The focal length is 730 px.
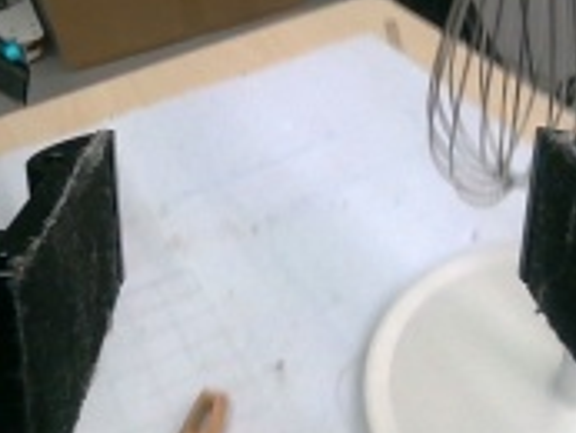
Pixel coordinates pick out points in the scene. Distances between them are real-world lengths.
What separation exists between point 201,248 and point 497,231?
0.634 feet

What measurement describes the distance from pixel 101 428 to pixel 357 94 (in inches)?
13.50

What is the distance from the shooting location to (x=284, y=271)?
1.531ft

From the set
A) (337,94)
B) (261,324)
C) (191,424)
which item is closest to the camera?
(191,424)

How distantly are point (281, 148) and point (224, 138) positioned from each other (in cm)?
5.0

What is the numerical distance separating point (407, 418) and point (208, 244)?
18.3 centimetres

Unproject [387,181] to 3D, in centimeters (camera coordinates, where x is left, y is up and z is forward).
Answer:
(-7.0, 2.6, 52.1)

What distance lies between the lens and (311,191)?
0.521 m

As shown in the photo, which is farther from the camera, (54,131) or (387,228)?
(54,131)

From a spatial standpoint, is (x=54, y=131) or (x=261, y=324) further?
(x=54, y=131)

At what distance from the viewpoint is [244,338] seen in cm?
42.9

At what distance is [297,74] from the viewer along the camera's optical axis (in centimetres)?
64.2

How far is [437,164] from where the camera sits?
0.520 m

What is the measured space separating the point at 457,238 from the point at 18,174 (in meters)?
0.344

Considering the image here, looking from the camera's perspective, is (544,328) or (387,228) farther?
(387,228)

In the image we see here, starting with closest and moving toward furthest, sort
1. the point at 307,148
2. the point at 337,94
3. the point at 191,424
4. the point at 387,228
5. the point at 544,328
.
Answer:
the point at 191,424 < the point at 544,328 < the point at 387,228 < the point at 307,148 < the point at 337,94

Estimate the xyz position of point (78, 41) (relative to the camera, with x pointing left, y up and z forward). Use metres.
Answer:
(0.576, 0.479, 1.925)

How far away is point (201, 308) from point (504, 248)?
188mm

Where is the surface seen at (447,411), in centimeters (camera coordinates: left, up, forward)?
(-7.8, -9.5, 37.1)

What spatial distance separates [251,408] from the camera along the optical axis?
1.293 feet

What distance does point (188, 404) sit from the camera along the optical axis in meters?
0.400

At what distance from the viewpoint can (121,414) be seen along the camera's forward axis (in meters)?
0.399

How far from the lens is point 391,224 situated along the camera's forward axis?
1.602 ft
